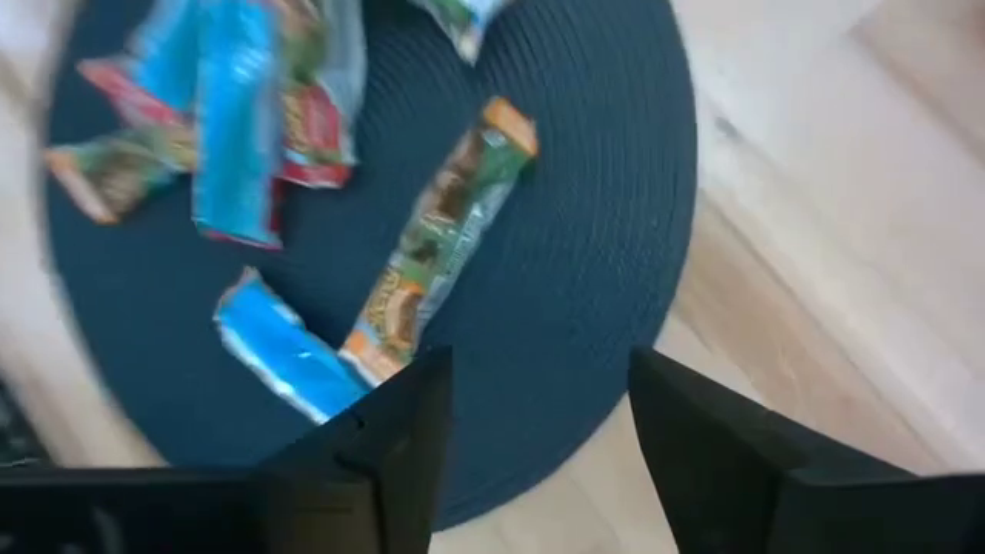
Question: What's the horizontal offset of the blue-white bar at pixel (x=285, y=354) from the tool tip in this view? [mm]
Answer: Approximately 109 millimeters left.

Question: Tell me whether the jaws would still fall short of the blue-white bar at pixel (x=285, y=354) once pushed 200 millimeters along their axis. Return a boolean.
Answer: false

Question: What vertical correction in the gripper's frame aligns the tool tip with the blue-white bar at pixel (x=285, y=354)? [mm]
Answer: The gripper should go 59 millimeters down.

